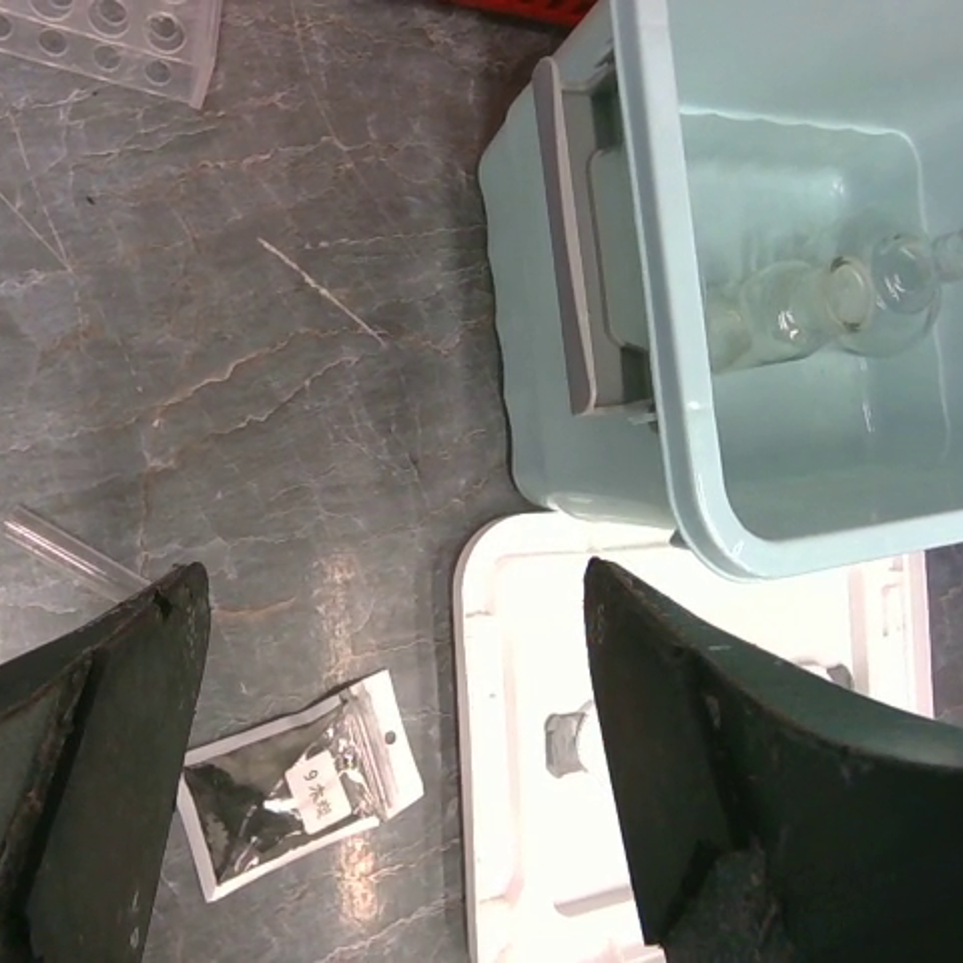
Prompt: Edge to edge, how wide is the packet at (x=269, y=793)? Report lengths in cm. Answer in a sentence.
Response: The physical width of the packet at (x=269, y=793) comes out to 5.6 cm.

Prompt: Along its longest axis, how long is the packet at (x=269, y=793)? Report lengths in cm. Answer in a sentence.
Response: In real life, the packet at (x=269, y=793) is about 9.4 cm long.

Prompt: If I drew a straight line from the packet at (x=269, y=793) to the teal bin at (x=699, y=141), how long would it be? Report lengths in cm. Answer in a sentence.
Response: The packet at (x=269, y=793) and the teal bin at (x=699, y=141) sit about 36.0 cm from each other.

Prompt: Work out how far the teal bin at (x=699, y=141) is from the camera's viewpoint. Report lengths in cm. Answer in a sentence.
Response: The depth of the teal bin at (x=699, y=141) is 38.3 cm.

